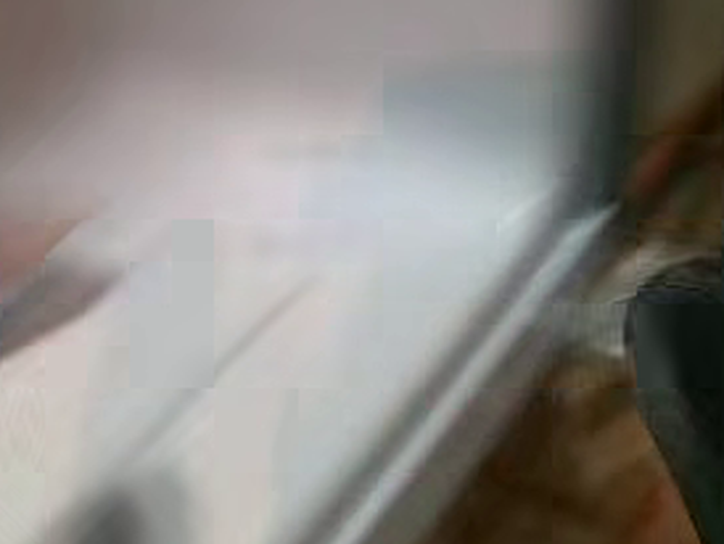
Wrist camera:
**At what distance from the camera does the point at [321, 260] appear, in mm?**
211 mm.

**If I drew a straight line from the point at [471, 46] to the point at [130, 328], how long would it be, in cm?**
8.1 cm.

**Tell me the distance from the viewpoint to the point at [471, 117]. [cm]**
19.5 cm.

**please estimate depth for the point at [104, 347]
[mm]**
197 mm.

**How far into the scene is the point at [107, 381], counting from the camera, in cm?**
19.1 cm.

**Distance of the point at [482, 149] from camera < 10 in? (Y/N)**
Y.

